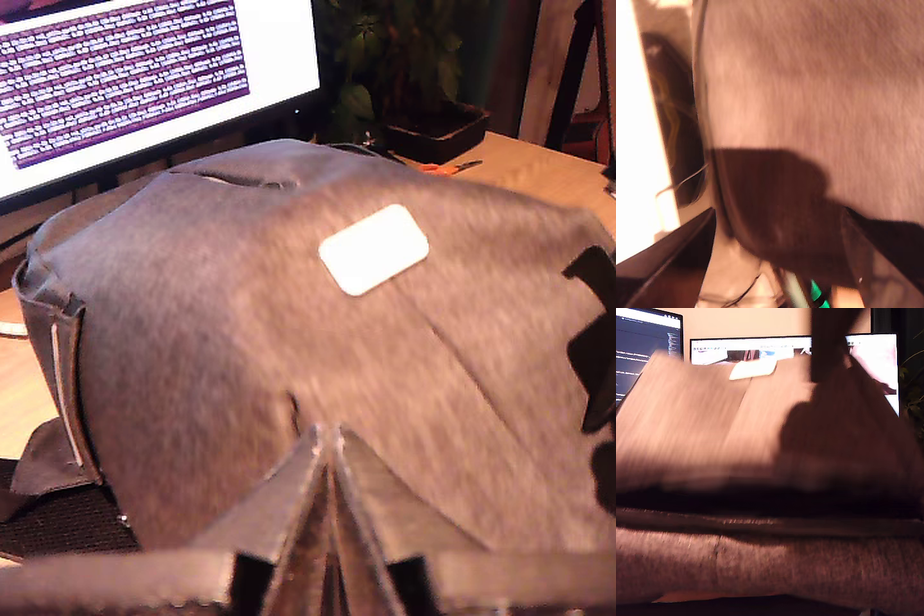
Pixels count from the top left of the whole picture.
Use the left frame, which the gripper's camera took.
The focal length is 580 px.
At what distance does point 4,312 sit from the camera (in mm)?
617

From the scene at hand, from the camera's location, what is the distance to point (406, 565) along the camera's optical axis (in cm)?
6.8

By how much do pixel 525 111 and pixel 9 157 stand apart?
1.835 metres

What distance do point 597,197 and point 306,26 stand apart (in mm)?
407

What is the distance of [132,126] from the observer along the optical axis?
0.609m

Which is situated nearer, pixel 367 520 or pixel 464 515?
pixel 367 520

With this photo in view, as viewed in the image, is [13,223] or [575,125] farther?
[575,125]

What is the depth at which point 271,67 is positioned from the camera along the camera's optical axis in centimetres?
68.2

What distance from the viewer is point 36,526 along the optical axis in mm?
412

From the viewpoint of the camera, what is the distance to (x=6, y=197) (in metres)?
0.563

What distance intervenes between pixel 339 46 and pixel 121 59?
31.0cm

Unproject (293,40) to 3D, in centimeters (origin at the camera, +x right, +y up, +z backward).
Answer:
(-1.7, 31.3, -68.6)

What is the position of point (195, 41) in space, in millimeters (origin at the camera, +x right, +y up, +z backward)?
(-117, 278, -614)

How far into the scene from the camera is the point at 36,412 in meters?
0.506

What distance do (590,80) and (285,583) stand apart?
5.877 ft

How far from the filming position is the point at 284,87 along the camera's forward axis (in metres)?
0.707

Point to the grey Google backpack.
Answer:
(275,347)

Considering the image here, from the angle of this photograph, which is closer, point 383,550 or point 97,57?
point 383,550
